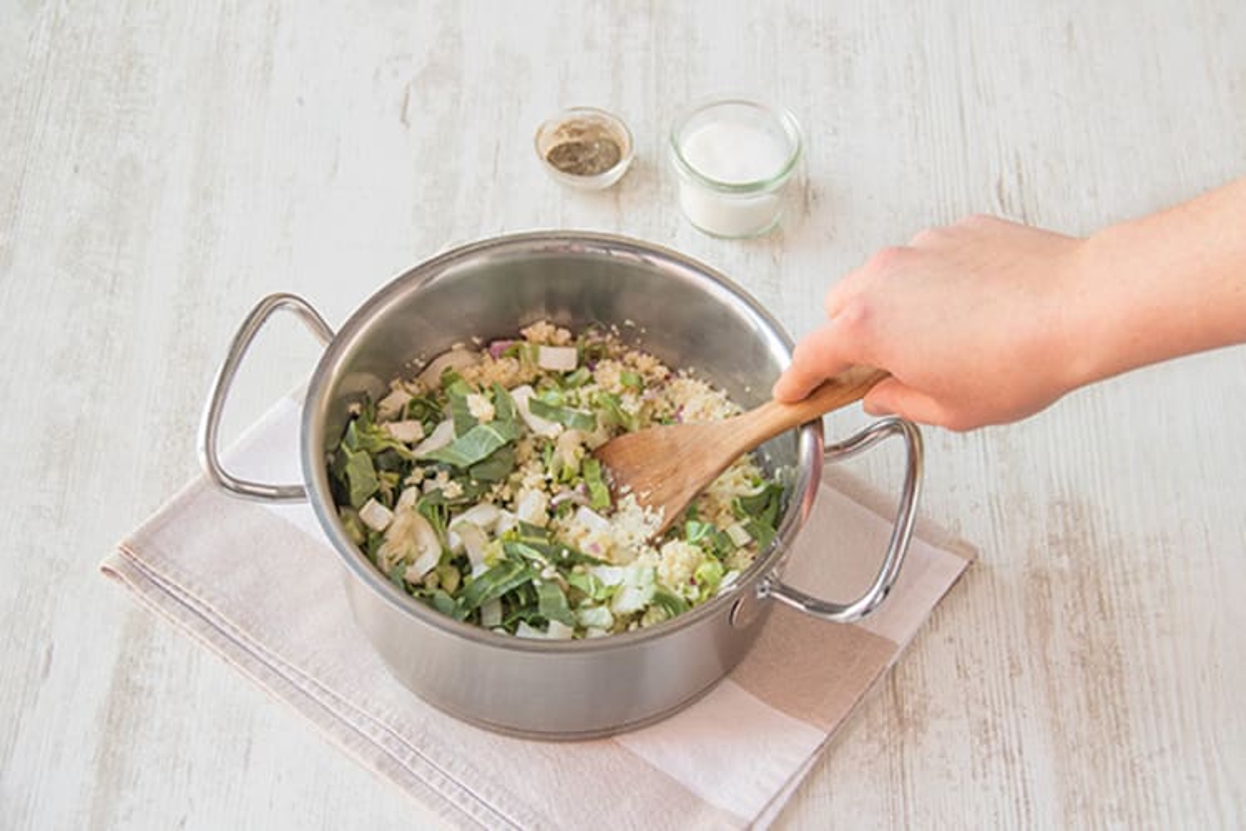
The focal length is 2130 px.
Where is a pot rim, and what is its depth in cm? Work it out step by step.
Location: (544, 245)
Opposite edges: (304, 414), (818, 459)
Span in pixels = √((818 − 304)² + (459 − 414)²) = 516 px
Real span ≈ 20.6 cm
Distance = focal length × real span ÷ span in pixels = 2130 × 20.6 ÷ 516 = 85.0 cm
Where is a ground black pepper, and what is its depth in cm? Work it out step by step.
Location: (583, 150)
Opposite edges: (547, 150), (622, 150)
Span in pixels = 622 − 547 = 75 px
Real span ≈ 3.7 cm
Distance = focal length × real span ÷ span in pixels = 2130 × 3.7 ÷ 75 = 105.1 cm
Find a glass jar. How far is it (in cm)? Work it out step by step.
Location: (735, 165)
Opposite edges: (721, 236), (745, 100)
Span in pixels = √((745 − 721)² + (236 − 100)²) = 138 px
Real span ≈ 6.6 cm
Distance = focal length × real span ÷ span in pixels = 2130 × 6.6 ÷ 138 = 101.9 cm
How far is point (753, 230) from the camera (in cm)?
103.3
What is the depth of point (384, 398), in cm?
93.5
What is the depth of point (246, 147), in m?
1.063
